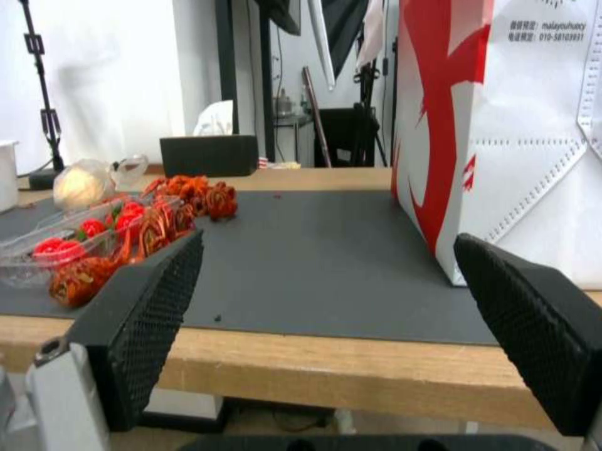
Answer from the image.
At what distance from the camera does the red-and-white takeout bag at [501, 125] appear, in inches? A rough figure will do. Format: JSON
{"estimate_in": 9}
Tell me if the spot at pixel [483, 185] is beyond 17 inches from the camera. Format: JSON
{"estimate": false}
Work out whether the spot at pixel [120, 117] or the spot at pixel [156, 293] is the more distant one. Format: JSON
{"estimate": "spot at pixel [120, 117]"}
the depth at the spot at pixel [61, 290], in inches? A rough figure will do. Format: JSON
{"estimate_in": 10}
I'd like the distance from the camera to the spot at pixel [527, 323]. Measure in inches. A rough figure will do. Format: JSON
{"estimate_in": 3}
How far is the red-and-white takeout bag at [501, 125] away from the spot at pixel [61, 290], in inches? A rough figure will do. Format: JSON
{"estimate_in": 15}
